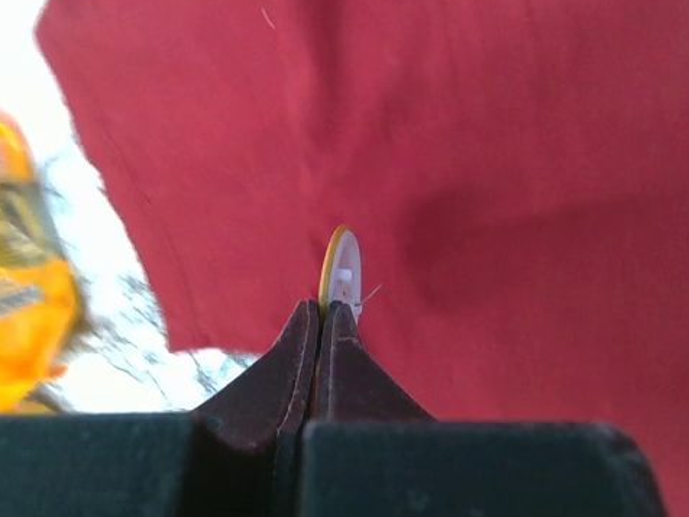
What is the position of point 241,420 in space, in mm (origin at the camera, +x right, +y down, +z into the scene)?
(-14, 21, 76)

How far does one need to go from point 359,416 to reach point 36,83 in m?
0.308

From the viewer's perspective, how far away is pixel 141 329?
12.47 inches

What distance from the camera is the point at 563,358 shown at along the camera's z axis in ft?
0.566

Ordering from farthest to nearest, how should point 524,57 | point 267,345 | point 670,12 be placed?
point 267,345 > point 524,57 > point 670,12

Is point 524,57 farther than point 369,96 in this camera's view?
No

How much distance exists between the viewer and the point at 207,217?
0.251m

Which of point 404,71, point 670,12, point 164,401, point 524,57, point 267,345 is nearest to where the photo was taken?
point 670,12

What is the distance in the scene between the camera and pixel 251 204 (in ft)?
0.761

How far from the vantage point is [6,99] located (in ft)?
1.084

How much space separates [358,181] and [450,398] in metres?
0.083

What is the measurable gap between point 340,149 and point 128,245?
155 millimetres

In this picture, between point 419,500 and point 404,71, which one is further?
point 404,71

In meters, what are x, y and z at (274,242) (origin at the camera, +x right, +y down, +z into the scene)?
(-0.028, -0.007, 0.229)

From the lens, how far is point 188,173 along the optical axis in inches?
9.82

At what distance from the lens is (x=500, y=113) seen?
16.2 centimetres

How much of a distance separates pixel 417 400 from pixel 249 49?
145 millimetres

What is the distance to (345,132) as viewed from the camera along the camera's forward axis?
19.3cm

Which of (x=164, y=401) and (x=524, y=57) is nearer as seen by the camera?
(x=524, y=57)

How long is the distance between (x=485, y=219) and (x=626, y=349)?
55 mm

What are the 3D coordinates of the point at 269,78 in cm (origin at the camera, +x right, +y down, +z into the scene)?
(-2.7, -6.6, 20.7)

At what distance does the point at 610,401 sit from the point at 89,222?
274 mm

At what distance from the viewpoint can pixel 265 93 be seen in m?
0.211
